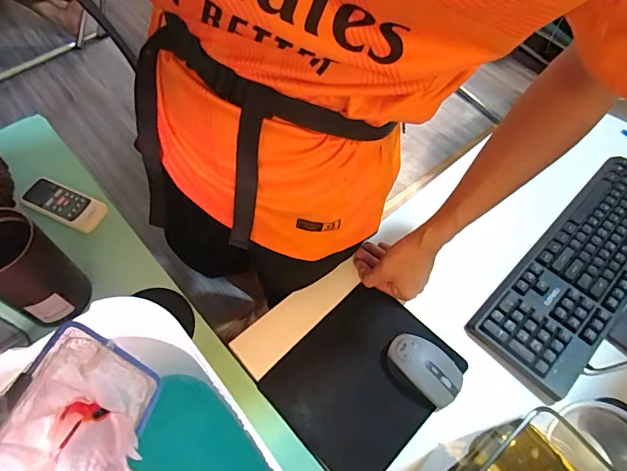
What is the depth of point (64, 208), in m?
0.657
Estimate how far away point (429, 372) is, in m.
0.526
